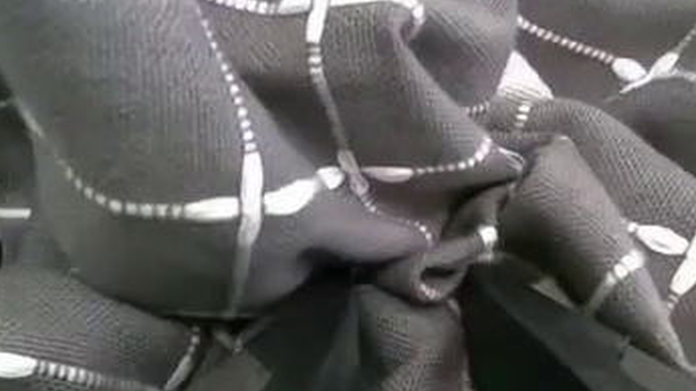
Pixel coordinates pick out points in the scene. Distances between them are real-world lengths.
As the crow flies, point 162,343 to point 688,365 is 3 inches.
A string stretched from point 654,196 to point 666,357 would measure 1 inch.
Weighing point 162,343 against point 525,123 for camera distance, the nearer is point 162,343.
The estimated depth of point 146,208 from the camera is 3 inches.
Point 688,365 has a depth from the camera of 3 inches.
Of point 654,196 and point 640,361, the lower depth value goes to point 640,361.
